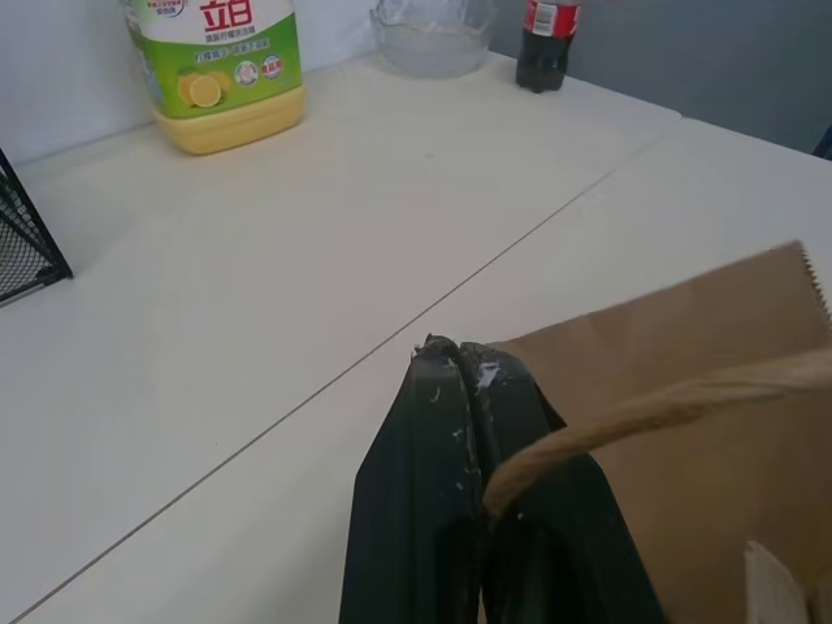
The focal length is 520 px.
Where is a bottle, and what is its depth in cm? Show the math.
Pixel: (221, 59)
Opposite edges: (145, 79), (300, 60)
Span in pixels = sqrt((300 - 145)^2 + (79 - 60)^2) = 156 px
Real span: about 14.7 cm
Depth = focal length * real span / span in pixels = 520 * 14.7 / 156 = 49.0 cm
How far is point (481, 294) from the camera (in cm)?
37.6
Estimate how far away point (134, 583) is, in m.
0.23
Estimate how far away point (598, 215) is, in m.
0.45
